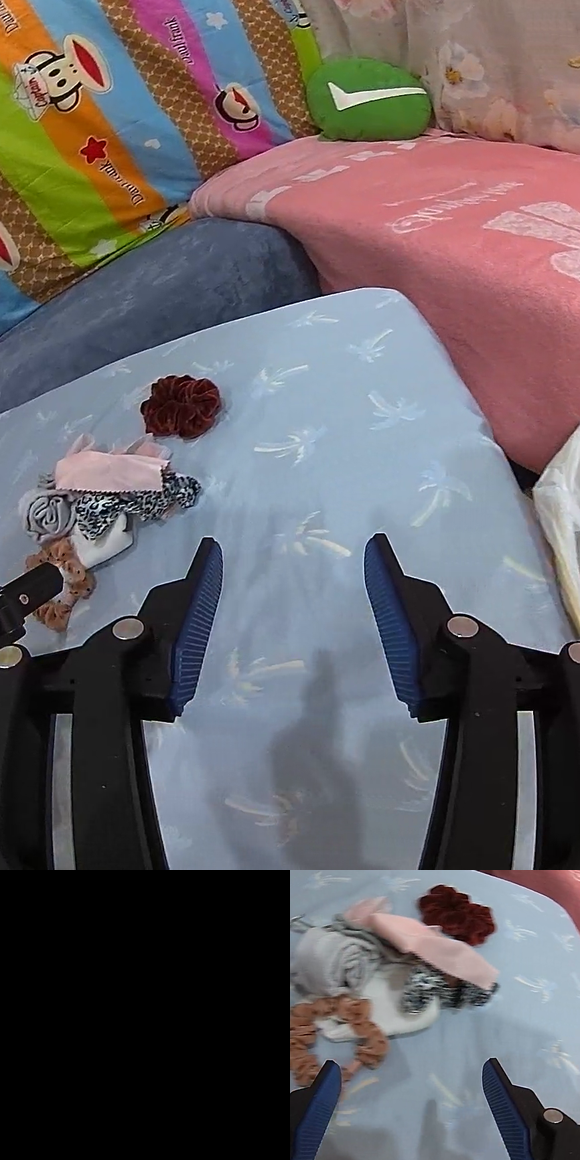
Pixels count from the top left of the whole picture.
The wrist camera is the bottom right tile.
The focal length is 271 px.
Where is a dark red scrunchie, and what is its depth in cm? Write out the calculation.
Pixel: (457, 913)
Endpoints: (421, 896), (493, 933)
Span in the image = √((493 - 421)² + (933 - 896)²) = 81 px
Physical span ≈ 8.8 cm
Distance = focal length · physical span / span in the image = 271 · 8.8 / 81 = 29.4 cm
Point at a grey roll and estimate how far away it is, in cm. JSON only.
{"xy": [332, 966], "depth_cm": 16.7}
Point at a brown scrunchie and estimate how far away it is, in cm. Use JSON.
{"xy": [328, 1034], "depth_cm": 18.8}
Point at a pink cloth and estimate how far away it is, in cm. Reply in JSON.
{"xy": [433, 946], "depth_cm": 18.7}
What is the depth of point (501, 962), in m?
0.285
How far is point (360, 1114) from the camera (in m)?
0.169
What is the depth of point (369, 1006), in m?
0.189
